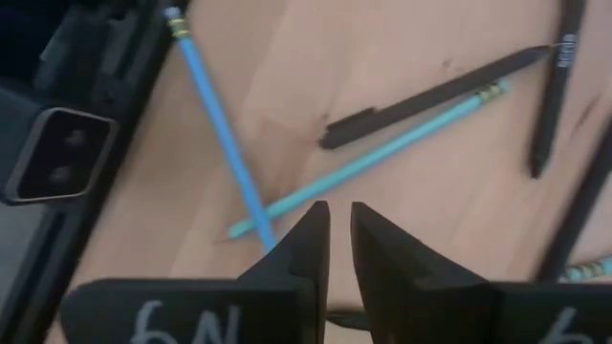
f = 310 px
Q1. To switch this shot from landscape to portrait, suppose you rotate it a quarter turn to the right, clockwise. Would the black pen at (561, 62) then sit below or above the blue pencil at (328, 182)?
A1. Below.

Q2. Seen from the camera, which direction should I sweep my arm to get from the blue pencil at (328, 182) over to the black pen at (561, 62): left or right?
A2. Right.

